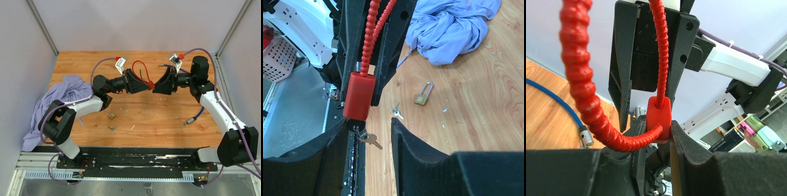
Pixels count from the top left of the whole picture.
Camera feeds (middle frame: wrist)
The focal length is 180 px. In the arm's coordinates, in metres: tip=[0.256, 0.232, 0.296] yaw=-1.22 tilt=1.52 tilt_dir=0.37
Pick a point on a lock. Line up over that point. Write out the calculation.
Lock: at (359, 95)
Where the gripper would land: (370, 121)
Error right in the image ~ 0.008 m (measured in the arm's xy plane; from this camera angle, the point appears left of the landing spot)
Error up in the image ~ 0.000 m
Image right, in the arm's axes = (cos(yaw), sin(yaw)) = (cos(-1.22), sin(-1.22)) = (0.344, -0.939)
Image up, in the arm's axes = (-sin(yaw), cos(yaw)) = (0.939, 0.344)
Move = error right * image right + error up * image up = 0.008 * (0.344, -0.939) + 0.000 * (0.939, 0.344) = (0.003, -0.008) m
New position = tip + move = (0.256, 0.232) + (0.003, -0.008) = (0.259, 0.224) m
Length of the move = sqrt(0.003**2 + (-0.008)**2) = 0.009 m
Lined up already (within 0.02 m)? 0.009 < 0.02, so yes
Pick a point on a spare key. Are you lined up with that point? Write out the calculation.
Spare key: at (370, 139)
Where the gripper would land: (370, 121)
Error right in the image ~ -0.003 m
Error up in the image ~ -0.014 m
Image right, in the arm's axes = (cos(yaw), sin(yaw)) = (cos(-1.22), sin(-1.22)) = (0.344, -0.939)
Image up, in the arm's axes = (-sin(yaw), cos(yaw)) = (0.939, 0.344)
Move = error right * image right + error up * image up = -0.003 * (0.344, -0.939) + (-0.014) * (0.939, 0.344) = (-0.014, -0.002) m
New position = tip + move = (0.256, 0.232) + (-0.014, -0.002) = (0.242, 0.230) m
Length of the move = sqrt((-0.014)**2 + (-0.002)**2) = 0.014 m
Lined up (within 0.02 m)? 0.014 < 0.02, so yes
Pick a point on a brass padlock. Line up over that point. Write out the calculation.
Brass padlock: at (420, 96)
Where the gripper would land: (370, 121)
Error right in the image ~ 0.004 m
Error up in the image ~ 0.221 m
Image right, in the arm's axes = (cos(yaw), sin(yaw)) = (cos(-1.22), sin(-1.22)) = (0.344, -0.939)
Image up, in the arm's axes = (-sin(yaw), cos(yaw)) = (0.939, 0.344)
Move = error right * image right + error up * image up = 0.004 * (0.344, -0.939) + 0.221 * (0.939, 0.344) = (0.209, 0.072) m
New position = tip + move = (0.256, 0.232) + (0.209, 0.072) = (0.465, 0.304) m
Length of the move = sqrt(0.209**2 + 0.072**2) = 0.221 m
Lined up already (within 0.02 m)? 0.221 >= 0.02, so no
